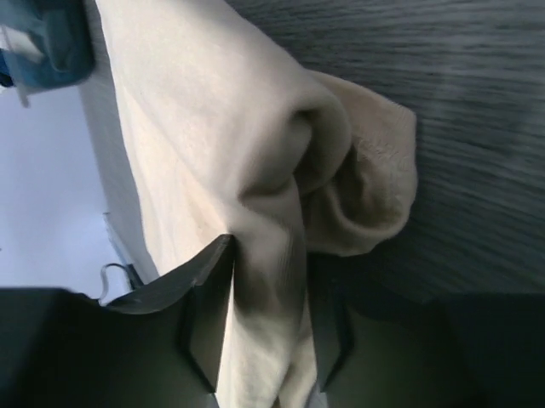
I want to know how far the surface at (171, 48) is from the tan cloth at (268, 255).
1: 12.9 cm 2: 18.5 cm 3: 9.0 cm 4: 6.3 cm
3: 9.0 cm
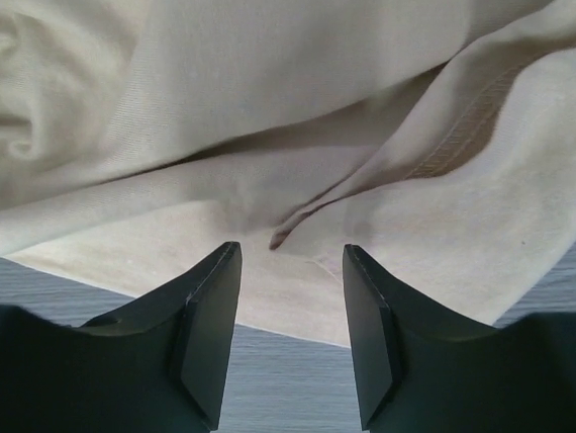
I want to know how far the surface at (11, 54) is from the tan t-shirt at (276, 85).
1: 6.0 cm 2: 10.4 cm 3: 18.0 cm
2: 10.4 cm
